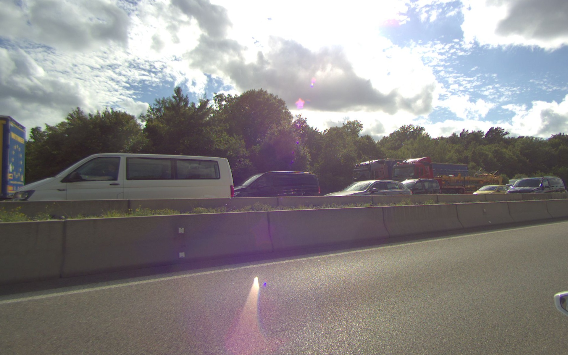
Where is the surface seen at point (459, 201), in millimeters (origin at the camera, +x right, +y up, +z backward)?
(5911, -721, -9927)

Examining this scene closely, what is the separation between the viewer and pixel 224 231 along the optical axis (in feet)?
18.7

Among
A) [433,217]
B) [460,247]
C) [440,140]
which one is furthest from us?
[440,140]

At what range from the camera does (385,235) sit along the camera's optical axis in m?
7.70

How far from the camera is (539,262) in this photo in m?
5.45

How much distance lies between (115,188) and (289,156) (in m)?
32.5

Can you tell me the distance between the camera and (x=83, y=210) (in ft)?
18.5

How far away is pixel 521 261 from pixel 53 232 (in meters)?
8.16

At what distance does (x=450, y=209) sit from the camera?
9.63 metres

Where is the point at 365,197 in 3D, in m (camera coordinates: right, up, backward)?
(2.55, -0.56, -9.42)

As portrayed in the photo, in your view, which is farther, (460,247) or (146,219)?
(460,247)

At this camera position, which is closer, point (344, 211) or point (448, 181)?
point (344, 211)

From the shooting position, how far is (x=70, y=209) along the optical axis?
5495 mm

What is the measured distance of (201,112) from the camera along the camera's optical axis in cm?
3618

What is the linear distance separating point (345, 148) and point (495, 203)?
38318 millimetres

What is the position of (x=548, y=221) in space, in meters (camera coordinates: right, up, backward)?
(10.12, -1.55, -11.24)

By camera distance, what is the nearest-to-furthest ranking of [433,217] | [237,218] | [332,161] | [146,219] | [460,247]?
[146,219] → [237,218] → [460,247] → [433,217] → [332,161]

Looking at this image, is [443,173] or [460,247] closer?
[460,247]

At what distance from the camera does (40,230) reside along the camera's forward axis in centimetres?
434

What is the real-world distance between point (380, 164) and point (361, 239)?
22006mm

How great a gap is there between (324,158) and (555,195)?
33036 mm

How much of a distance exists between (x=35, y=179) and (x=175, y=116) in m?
35.6

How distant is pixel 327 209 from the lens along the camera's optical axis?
709 cm
